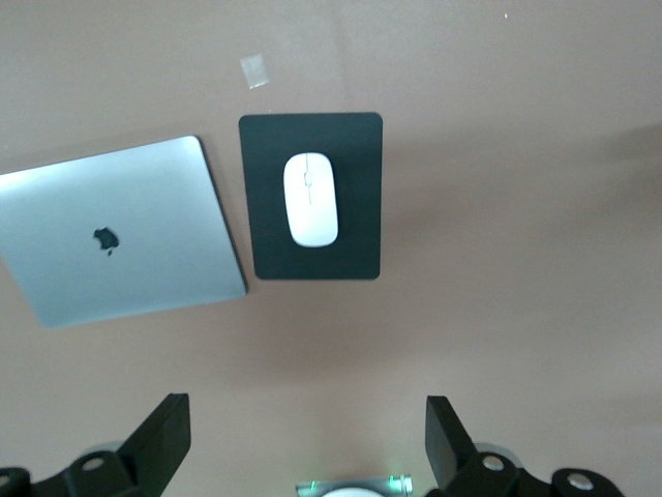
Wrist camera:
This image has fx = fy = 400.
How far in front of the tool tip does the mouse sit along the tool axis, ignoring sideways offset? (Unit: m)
Around 0.31m forward.
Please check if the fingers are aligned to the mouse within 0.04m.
no
